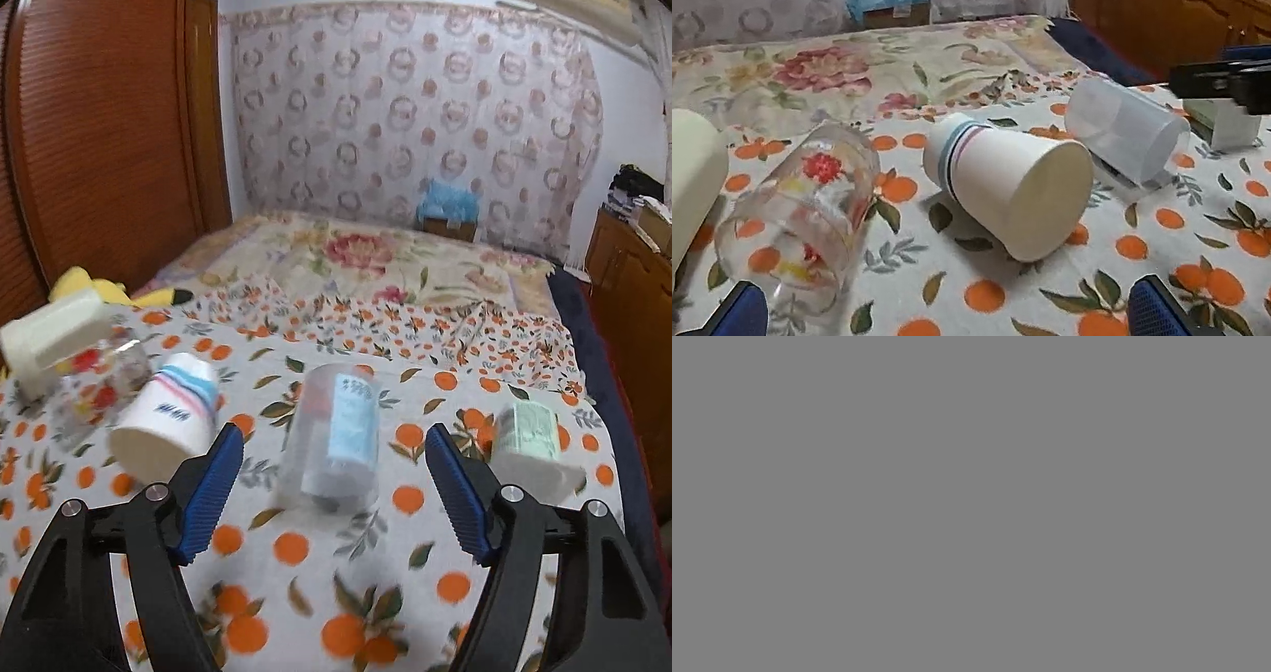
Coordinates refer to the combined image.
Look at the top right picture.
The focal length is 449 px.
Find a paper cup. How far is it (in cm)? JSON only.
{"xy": [1007, 186], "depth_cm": 21.5}
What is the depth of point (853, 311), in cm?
21.6
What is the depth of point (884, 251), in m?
0.254
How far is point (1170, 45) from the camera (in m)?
1.611
